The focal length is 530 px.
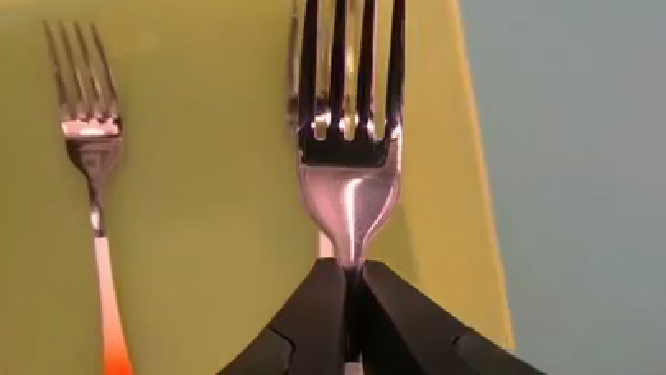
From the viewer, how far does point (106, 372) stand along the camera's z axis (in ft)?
0.670

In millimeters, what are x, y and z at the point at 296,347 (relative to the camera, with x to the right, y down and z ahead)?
(-5, 21, 68)

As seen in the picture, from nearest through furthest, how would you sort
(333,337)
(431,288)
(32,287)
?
(333,337) < (32,287) < (431,288)

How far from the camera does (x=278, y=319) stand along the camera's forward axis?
0.077 metres

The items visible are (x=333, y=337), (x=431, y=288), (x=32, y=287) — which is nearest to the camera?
(x=333, y=337)

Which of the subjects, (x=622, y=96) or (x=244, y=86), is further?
(x=622, y=96)

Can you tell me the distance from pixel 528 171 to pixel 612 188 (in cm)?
4.0

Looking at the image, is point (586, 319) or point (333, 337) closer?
point (333, 337)

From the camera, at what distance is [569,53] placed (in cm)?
22.3

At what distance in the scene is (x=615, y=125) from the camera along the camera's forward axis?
0.231m

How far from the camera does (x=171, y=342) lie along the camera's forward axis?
0.209 m

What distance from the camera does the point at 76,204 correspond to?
0.647 feet

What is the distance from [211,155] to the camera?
203 mm

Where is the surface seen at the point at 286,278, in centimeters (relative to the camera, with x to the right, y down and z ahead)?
(-1.9, 3.7, 21.4)

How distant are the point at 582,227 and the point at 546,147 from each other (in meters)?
0.040

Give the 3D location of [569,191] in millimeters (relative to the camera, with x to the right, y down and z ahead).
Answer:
(101, 2, 233)

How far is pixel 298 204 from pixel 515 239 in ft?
0.312

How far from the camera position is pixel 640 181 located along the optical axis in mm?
237

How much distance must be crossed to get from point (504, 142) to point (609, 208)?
0.189ft

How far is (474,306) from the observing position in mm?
231

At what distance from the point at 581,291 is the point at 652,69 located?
9.9 cm

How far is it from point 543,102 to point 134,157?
0.166m
